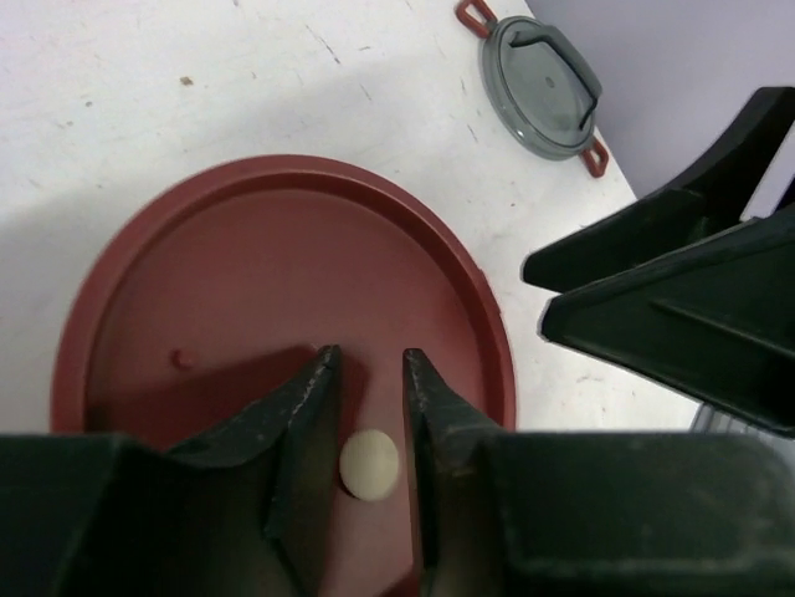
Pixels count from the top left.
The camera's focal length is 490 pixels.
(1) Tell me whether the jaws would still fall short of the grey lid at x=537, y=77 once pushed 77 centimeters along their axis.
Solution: No.
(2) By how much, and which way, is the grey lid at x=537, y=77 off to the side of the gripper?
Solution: Centering the tool tip on the grey lid at x=537, y=77 calls for a sideways translation of 14.1 centimeters right.
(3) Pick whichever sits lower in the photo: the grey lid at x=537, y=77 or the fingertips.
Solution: The fingertips are lower in the photo.
